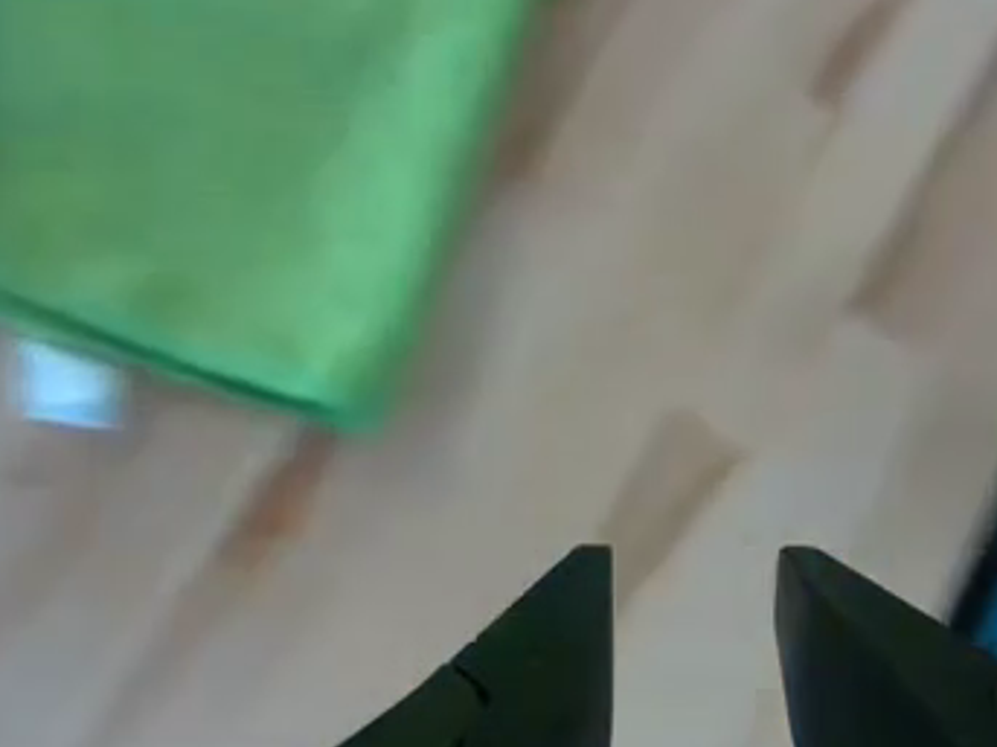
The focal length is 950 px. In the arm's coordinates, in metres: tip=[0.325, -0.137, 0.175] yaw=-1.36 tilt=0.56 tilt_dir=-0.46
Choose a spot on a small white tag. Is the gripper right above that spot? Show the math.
Small white tag: at (71, 390)
Where the gripper would land: (432, 541)
Offset right in the image ≈ -0.098 m
Offset up in the image ≈ 0.043 m
Image right, in the arm's axes = (cos(yaw), sin(yaw)) = (cos(-1.36), sin(-1.36)) = (0.209, -0.978)
Image up, in the arm's axes = (-sin(yaw), cos(yaw)) = (0.978, 0.209)
Move = offset right × image right + offset up × image up = -0.098 × (0.209, -0.978) + 0.043 × (0.978, 0.209) = (0.022, 0.105) m
Goal = tip + move = (0.325, -0.137) + (0.022, 0.105) = (0.347, -0.032) m
Length of the move = √(0.022² + 0.105²) = 0.107 m
Lined up (within 0.02 m)? 0.107 ≥ 0.02, so no
